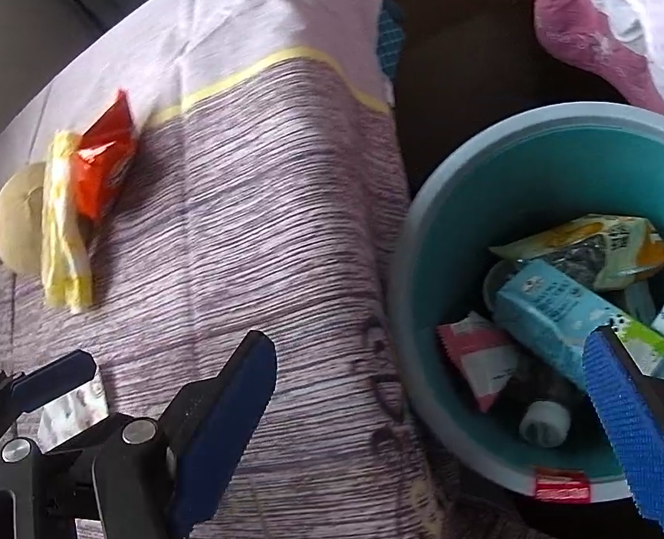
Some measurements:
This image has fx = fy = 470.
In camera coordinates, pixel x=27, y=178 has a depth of 12.7 inches.
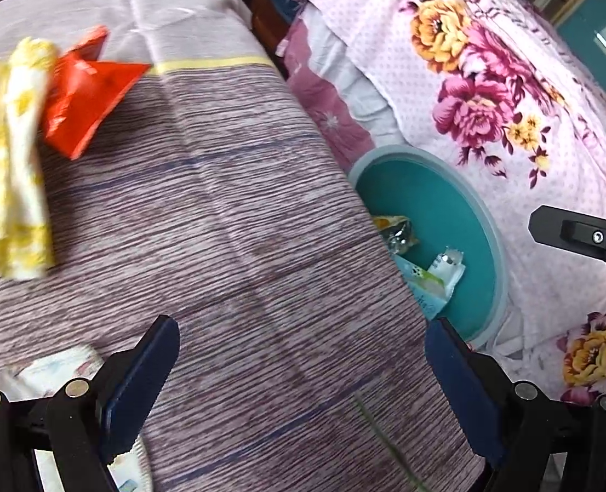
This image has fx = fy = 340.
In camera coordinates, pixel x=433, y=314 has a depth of 14.2 inches.
